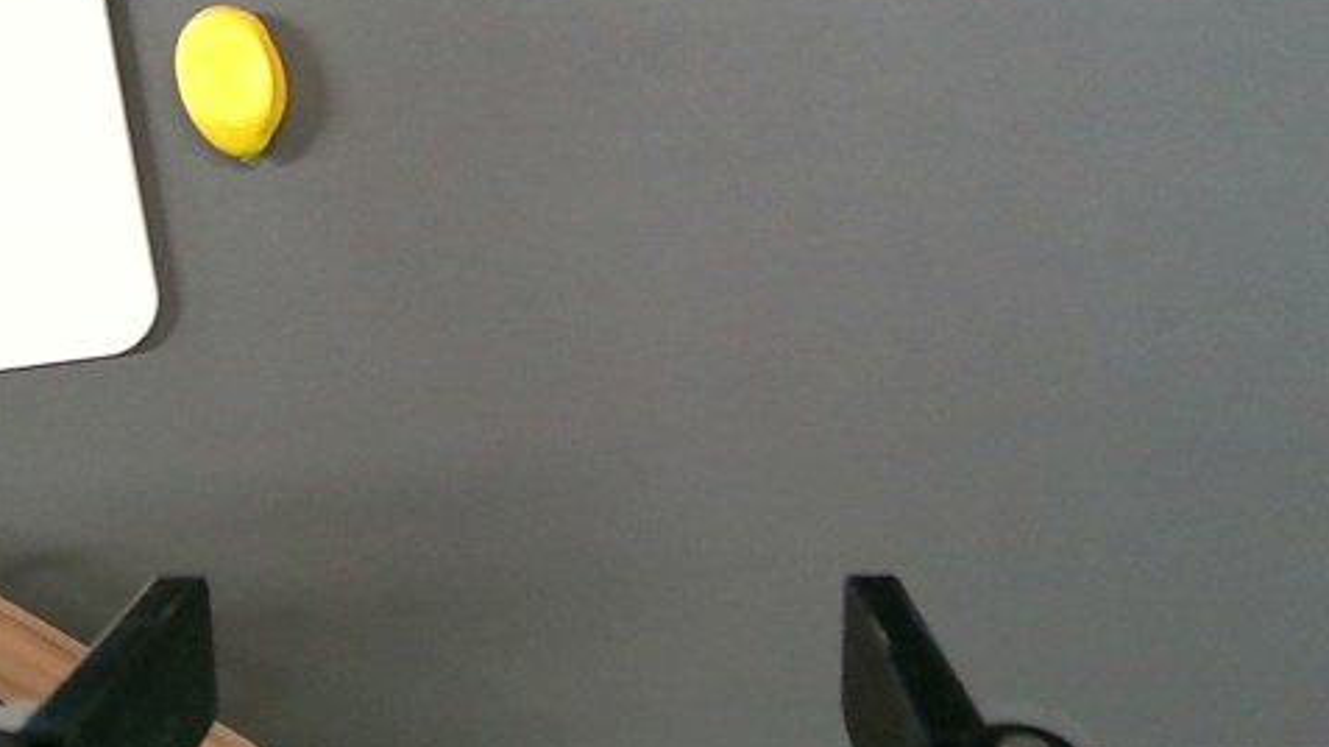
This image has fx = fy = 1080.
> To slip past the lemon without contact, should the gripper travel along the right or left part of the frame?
right
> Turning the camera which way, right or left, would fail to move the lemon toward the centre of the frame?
right
